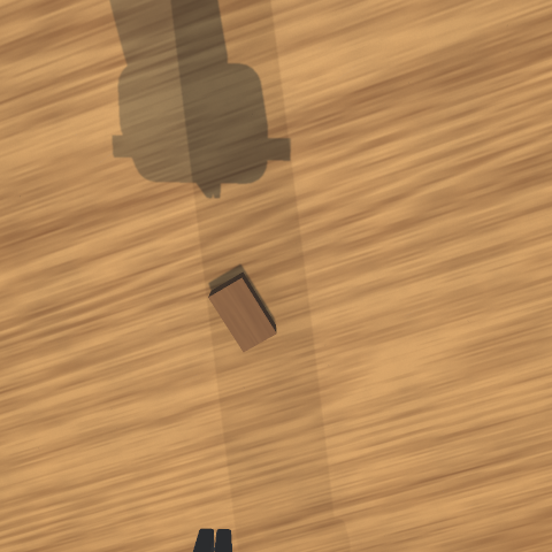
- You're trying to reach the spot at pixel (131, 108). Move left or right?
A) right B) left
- B)
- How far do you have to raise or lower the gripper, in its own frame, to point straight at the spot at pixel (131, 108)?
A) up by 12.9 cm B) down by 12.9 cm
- A)
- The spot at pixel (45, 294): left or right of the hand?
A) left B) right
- A)
